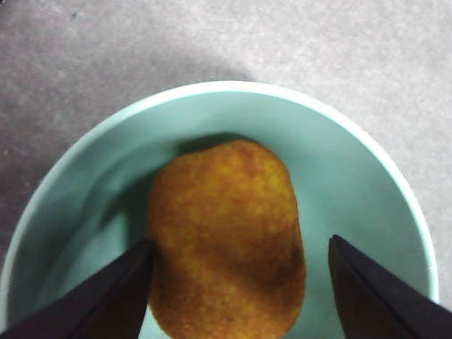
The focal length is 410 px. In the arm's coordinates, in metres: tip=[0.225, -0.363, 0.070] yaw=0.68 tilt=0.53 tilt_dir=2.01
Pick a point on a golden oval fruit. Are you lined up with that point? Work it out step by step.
Golden oval fruit: pixel (224, 244)
Going straight down, the gripper lands at: (246, 249)
Gap right in the picture ≈ -0.007 m
Gap up in the picture ≈ 0.001 m
Picture right, in the arm's axes = (cos(yaw), sin(yaw)) = (cos(0.68), sin(0.68)) = (0.778, 0.629)
Picture up, in the arm's axes = (-sin(yaw), cos(yaw)) = (-0.629, 0.778)
Move = gap right × picture right + gap up × picture up = -0.007 × (0.778, 0.629) + 0.001 × (-0.629, 0.778) = (-0.006, -0.004) m
Target = tip + move = (0.225, -0.363) + (-0.006, -0.004) = (0.219, -0.367) m
Distance to move = √((-0.006)² + (-0.004)²) = 0.007 m
Lined up (within 0.02 m)? 0.007 < 0.02, so yes
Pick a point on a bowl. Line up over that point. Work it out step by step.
Bowl: pixel (378, 195)
Going straight down, the gripper lands at: (246, 249)
Gap right in the picture ≈ 0.044 m
Gap up in the picture ≈ 0.016 m
Picture right, in the arm's axes = (cos(yaw), sin(yaw)) = (cos(0.68), sin(0.68)) = (0.778, 0.629)
Picture up, in the arm's axes = (-sin(yaw), cos(yaw)) = (-0.629, 0.778)
Move = gap right × picture right + gap up × picture up = 0.044 × (0.778, 0.629) + 0.016 × (-0.629, 0.778) = (0.024, 0.040) m
Target = tip + move = (0.225, -0.363) + (0.024, 0.040) = (0.249, -0.323) m
Distance to move = √(0.024² + 0.040²) = 0.047 m
Lined up already (within 0.02 m)? 0.047 ≥ 0.02, so no
